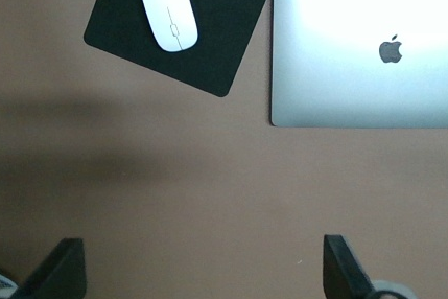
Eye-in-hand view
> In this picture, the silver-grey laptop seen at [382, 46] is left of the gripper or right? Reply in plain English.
Relative to the end effector, the silver-grey laptop seen at [382, 46] falls on the right.
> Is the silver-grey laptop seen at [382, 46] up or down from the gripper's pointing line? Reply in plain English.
For pointing at the silver-grey laptop seen at [382, 46], the required vertical shift in gripper coordinates is up.
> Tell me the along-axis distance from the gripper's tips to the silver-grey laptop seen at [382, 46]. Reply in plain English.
For the fingertips to be even with the silver-grey laptop seen at [382, 46], the arm must advance 14.5 in.
